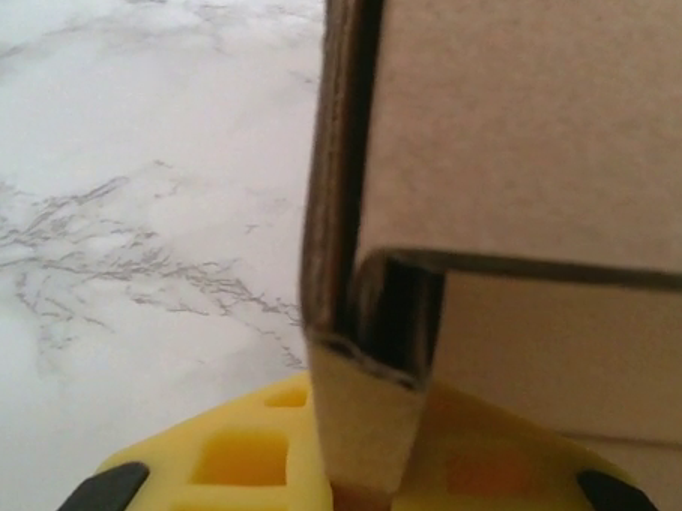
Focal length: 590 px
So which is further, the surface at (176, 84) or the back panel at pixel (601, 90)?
the surface at (176, 84)
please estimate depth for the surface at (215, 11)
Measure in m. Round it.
0.29 m
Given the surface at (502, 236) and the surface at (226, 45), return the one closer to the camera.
the surface at (502, 236)
